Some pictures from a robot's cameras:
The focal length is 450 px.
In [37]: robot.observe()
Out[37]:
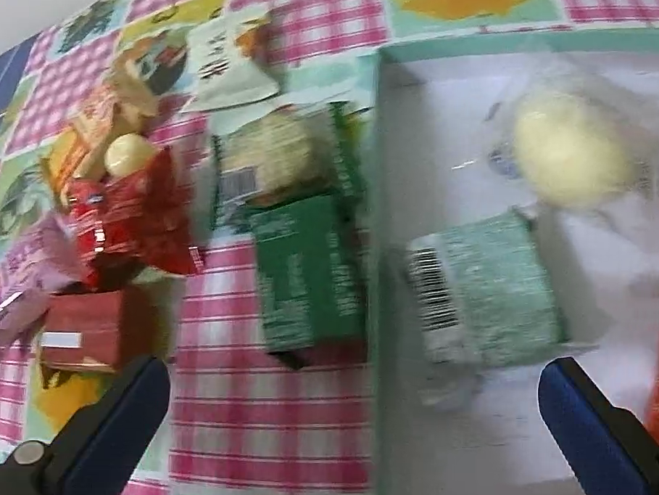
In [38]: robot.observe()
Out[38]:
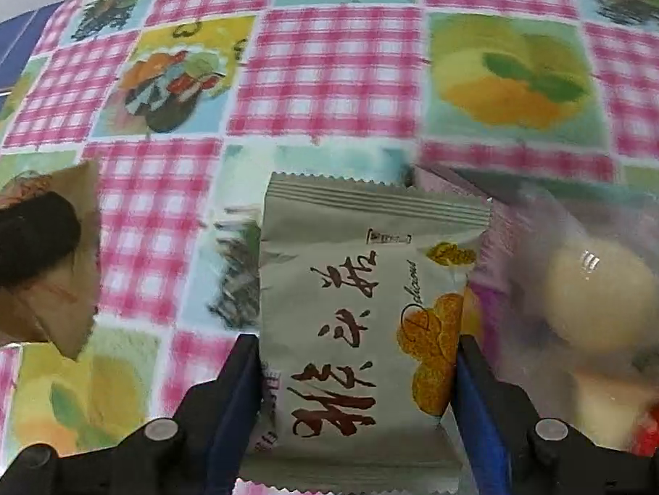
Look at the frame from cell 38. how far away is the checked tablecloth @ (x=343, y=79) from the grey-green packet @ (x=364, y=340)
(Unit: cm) About 21.3 cm apart.
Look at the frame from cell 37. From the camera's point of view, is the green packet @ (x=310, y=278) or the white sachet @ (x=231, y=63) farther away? I think the white sachet.
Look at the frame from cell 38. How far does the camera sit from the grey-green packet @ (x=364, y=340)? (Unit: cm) It's 10.5 cm away.
